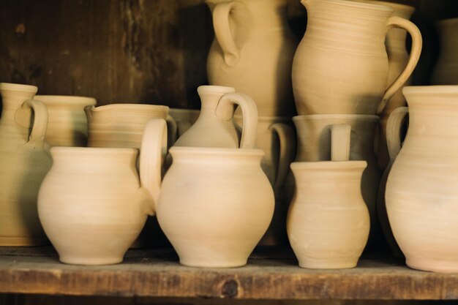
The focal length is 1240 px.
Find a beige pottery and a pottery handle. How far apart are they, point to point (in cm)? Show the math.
Beige pottery: at (101, 198), depth ≈ 115.0 cm
Pottery handle: at (411, 58), depth ≈ 126.5 cm
Difference across the image ≈ 33.6 cm
Depth difference = 126.5 − 115.0 = 11.5 cm
Straight-line distance = √(difference across the image² + depth difference²) = √(33.6² + 11.5²) = 35.5 cm
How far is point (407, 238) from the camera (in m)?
1.148
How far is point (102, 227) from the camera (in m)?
1.152
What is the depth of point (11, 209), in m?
1.262
